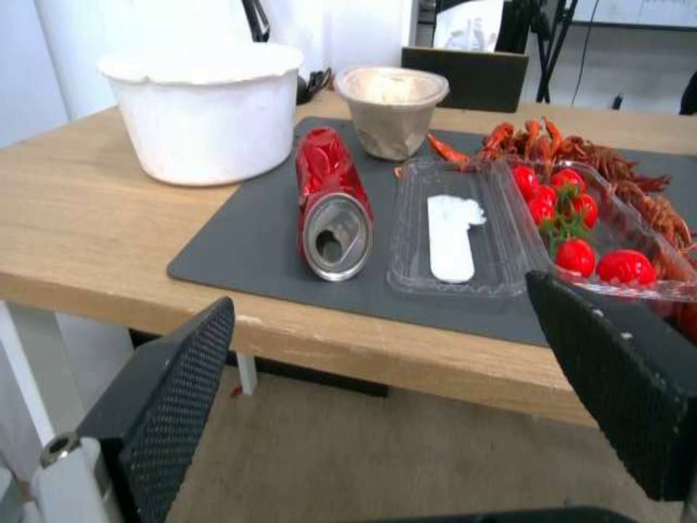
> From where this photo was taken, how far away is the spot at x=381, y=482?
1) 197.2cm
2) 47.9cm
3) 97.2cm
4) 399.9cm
3
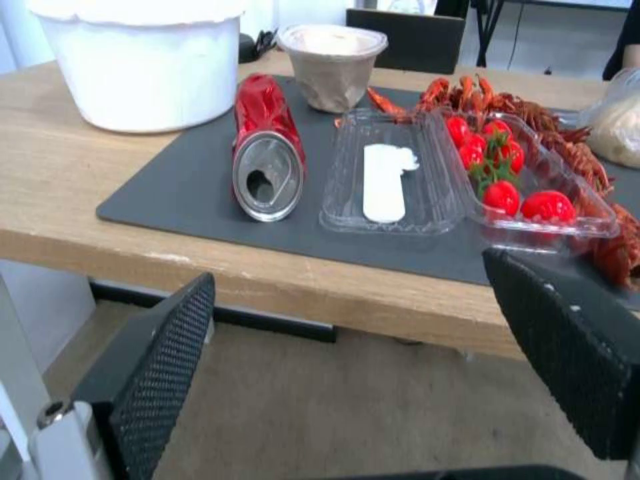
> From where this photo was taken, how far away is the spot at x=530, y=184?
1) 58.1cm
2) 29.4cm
2
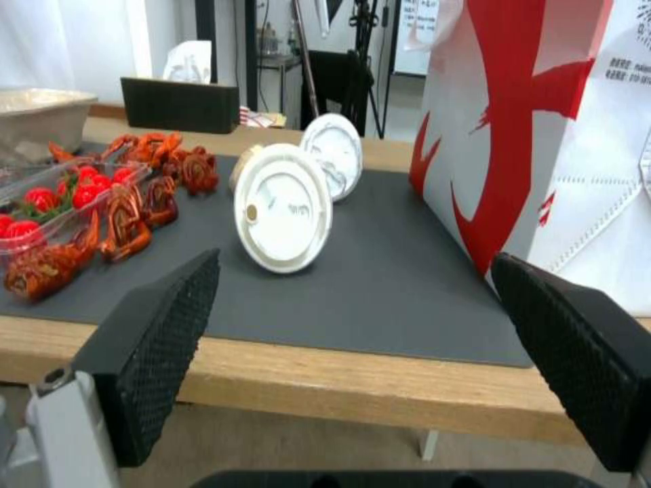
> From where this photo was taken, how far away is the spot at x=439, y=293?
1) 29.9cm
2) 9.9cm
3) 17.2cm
1
